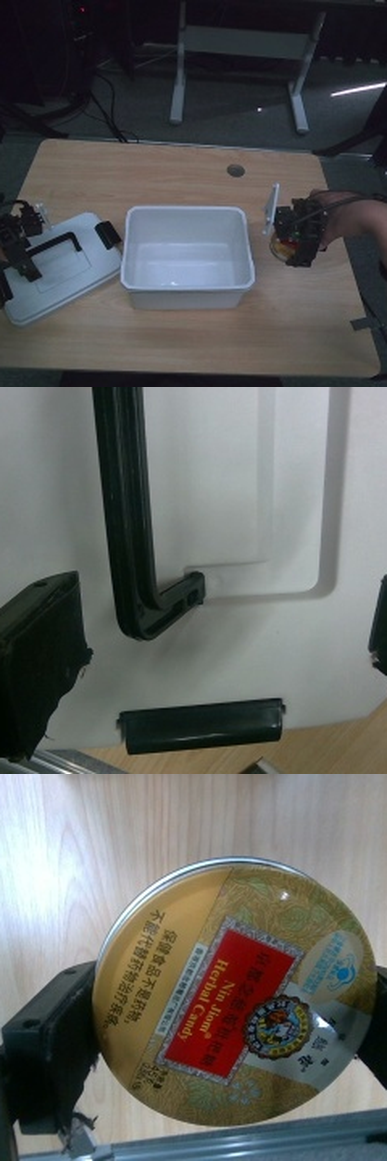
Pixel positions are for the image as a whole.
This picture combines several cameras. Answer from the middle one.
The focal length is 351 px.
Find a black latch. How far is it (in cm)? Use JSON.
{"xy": [203, 726], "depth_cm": 15.2}
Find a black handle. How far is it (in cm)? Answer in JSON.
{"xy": [131, 533], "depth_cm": 9.1}
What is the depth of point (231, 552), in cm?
13.8
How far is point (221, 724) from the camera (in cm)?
15.2
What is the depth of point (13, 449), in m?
0.121
